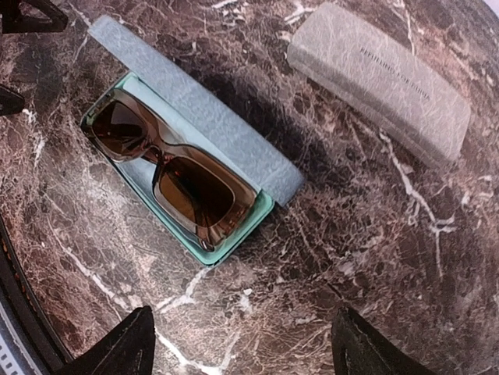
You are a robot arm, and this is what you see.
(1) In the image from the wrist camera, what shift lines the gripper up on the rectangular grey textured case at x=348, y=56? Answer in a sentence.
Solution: Move 7.8 centimetres right and 10.1 centimetres up.
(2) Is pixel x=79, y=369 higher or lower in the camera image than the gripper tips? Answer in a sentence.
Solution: In the camera image, pixel x=79, y=369 appears lower than the gripper tips.
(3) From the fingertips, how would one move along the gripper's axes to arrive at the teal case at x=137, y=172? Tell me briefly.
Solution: 7.3 centimetres left, 2.2 centimetres up and 10.1 centimetres forward.
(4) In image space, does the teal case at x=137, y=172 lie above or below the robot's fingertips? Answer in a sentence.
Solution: In the photo, the teal case at x=137, y=172 is above the robot's fingertips.
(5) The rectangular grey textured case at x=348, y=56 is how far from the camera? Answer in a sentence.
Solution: It's roughly 17.1 centimetres from the lens.
